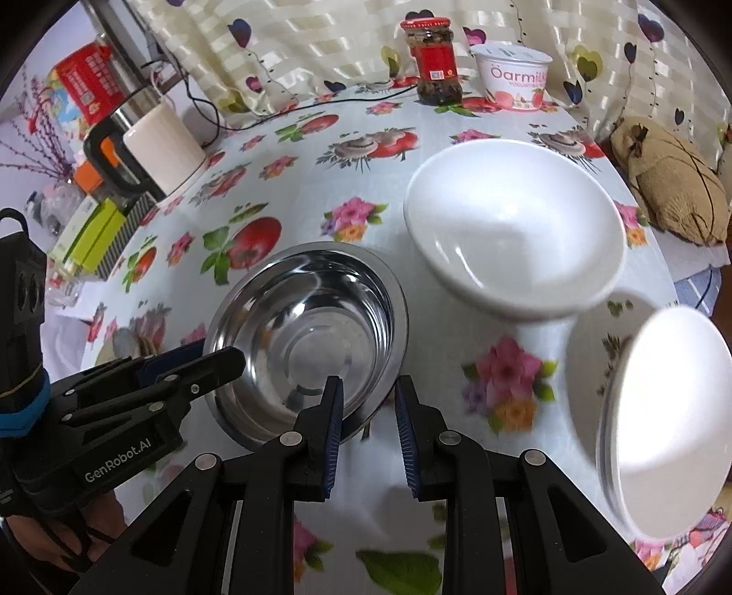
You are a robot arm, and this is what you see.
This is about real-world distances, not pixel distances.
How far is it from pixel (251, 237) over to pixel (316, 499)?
25 cm
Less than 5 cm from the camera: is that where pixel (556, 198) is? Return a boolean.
false
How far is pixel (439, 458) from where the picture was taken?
7 cm
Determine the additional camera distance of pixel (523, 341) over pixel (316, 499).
8 cm
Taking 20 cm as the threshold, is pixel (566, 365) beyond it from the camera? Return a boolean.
false
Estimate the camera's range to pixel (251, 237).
26 cm
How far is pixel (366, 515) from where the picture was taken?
13 cm
